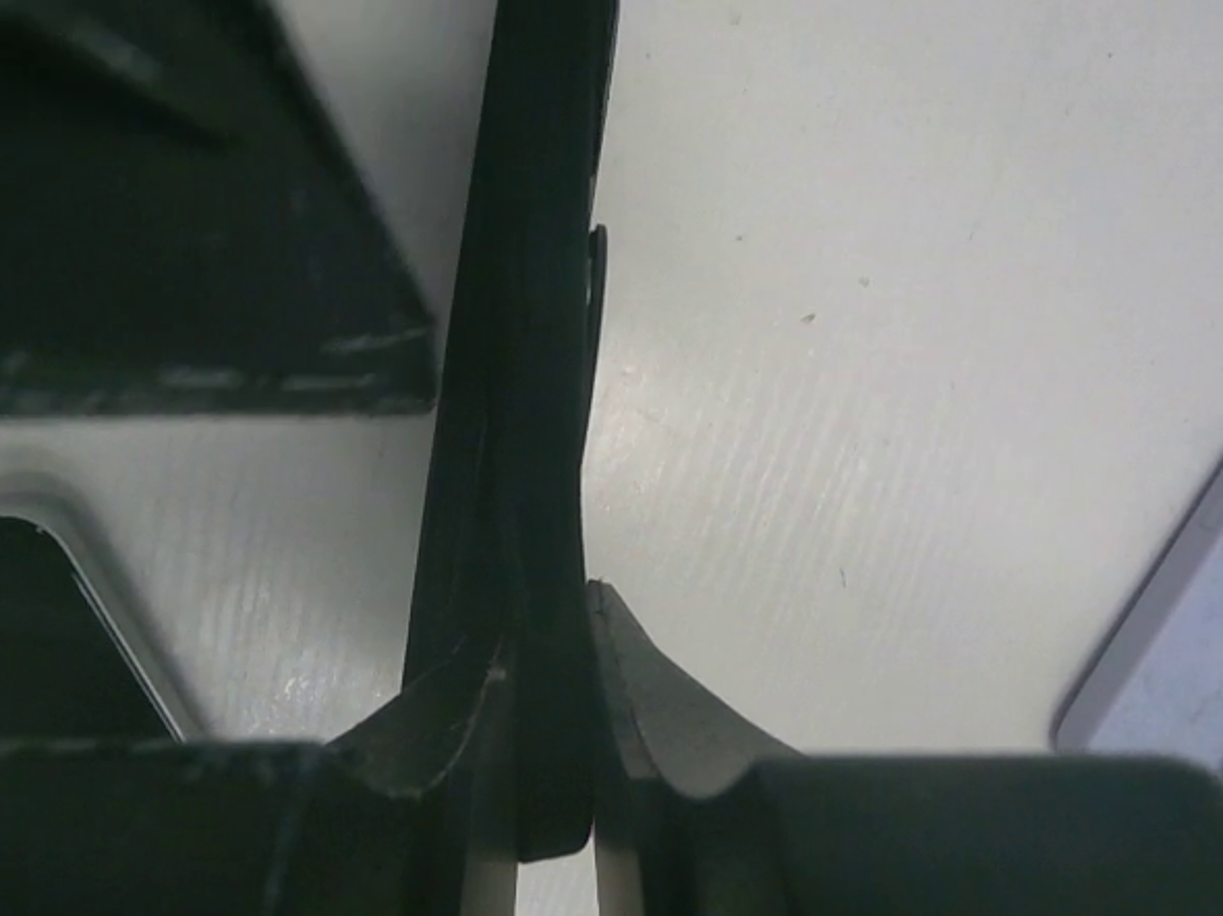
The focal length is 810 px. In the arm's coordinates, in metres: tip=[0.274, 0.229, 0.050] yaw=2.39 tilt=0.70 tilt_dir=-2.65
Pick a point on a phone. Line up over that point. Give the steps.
Phone: pixel (23, 643)
Spot straight below the gripper: (513, 548)
Gap right in the picture ≈ -0.099 m
Gap up in the picture ≈ -0.009 m
Picture right, in the arm's axes = (cos(yaw), sin(yaw)) = (cos(2.39), sin(2.39)) = (-0.731, 0.683)
Picture up, in the arm's axes = (-sin(yaw), cos(yaw)) = (-0.683, -0.731)
Move = gap right × picture right + gap up × picture up = -0.099 × (-0.731, 0.683) + (-0.009) × (-0.683, -0.731) = (0.079, -0.061) m
Goal = tip + move = (0.274, 0.229) + (0.079, -0.061) = (0.353, 0.168) m
Length of the move = √(0.079² + (-0.061)²) = 0.100 m
Already lined up (within 0.02 m)? 0.100 ≥ 0.02, so no
